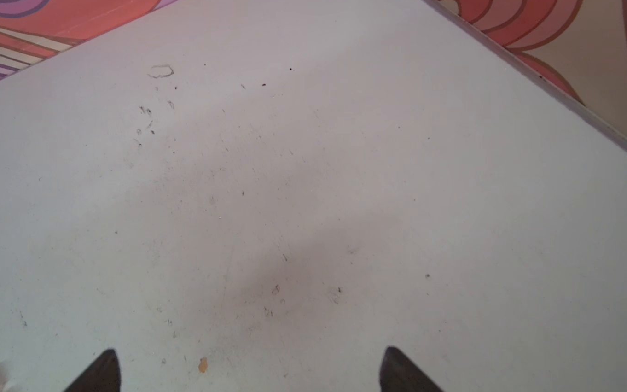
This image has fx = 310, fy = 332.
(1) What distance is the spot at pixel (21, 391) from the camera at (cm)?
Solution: 17.1
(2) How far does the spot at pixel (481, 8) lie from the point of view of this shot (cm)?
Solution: 37.9
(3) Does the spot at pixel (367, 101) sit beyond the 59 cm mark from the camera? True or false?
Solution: false
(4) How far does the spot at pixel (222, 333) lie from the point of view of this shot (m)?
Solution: 0.197
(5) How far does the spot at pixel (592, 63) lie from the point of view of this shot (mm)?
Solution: 321
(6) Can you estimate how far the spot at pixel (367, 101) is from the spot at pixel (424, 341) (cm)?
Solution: 17.9
